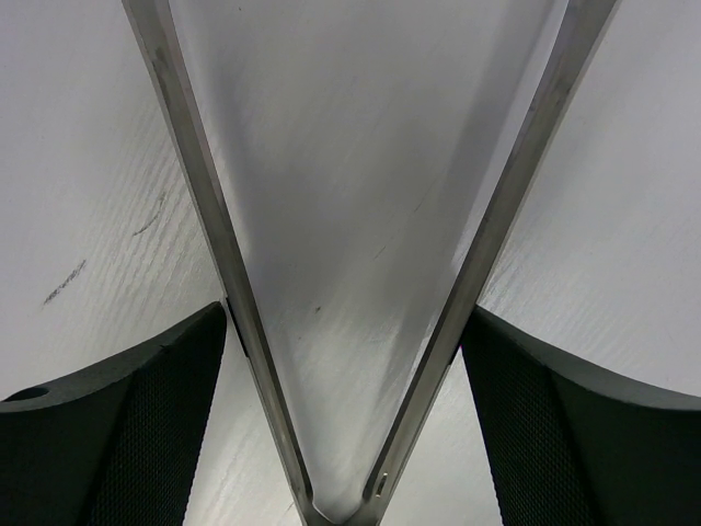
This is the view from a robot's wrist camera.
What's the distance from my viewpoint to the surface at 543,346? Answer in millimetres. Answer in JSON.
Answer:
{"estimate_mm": 106}
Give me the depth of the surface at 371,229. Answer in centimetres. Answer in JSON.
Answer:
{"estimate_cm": 14.6}
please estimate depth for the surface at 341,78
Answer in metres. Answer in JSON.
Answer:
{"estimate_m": 0.130}
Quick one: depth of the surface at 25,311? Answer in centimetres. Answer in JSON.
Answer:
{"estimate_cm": 15.2}
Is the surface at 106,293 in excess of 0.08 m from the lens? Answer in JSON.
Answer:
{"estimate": true}
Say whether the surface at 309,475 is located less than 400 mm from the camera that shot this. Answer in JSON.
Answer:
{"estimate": true}
